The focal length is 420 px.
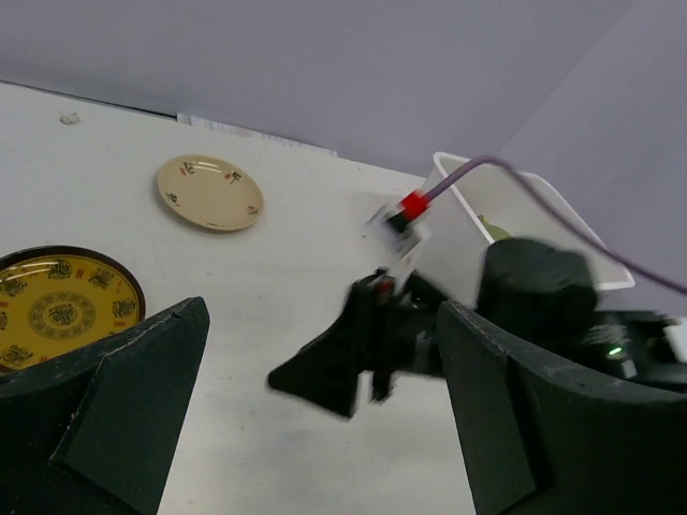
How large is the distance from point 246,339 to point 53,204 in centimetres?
27.4

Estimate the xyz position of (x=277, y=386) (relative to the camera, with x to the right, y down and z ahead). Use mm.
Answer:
(-46, 100, 335)

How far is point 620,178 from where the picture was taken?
2.612ft

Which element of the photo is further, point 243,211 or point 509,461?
point 243,211

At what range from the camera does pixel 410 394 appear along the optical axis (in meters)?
0.548

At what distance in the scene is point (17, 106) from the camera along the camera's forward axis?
0.554m

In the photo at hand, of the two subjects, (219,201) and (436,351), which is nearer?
(436,351)

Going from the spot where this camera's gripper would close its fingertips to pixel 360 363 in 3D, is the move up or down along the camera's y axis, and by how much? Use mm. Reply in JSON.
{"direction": "down", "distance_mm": 58}

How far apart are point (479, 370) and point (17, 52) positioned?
74.5cm

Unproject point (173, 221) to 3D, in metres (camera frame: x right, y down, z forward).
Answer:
(-0.212, -0.052, 0.550)

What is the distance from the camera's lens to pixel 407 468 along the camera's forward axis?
18.75 inches

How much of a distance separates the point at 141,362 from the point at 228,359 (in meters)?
0.377

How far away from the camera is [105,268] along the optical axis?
452 millimetres

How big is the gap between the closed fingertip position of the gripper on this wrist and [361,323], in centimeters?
15.6

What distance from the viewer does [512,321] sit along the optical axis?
0.883ft

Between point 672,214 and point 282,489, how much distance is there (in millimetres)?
775

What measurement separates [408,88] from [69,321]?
2.289ft

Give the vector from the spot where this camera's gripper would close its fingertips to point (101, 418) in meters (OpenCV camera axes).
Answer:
(-0.042, 0.015, -0.064)

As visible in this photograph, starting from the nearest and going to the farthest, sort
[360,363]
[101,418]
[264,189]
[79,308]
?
1. [101,418]
2. [360,363]
3. [79,308]
4. [264,189]

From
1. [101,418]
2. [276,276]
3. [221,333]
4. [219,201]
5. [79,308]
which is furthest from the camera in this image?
[219,201]

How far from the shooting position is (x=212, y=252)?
0.546m

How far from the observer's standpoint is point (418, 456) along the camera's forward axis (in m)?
0.493

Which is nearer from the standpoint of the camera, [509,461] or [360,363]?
[509,461]

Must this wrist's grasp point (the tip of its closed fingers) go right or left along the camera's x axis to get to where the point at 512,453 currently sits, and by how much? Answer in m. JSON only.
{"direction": "right", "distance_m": 0.042}

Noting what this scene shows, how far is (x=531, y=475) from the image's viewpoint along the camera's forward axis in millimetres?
77

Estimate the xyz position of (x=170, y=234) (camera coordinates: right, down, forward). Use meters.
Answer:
(-0.210, -0.034, 0.535)

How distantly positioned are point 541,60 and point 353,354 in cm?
82.5
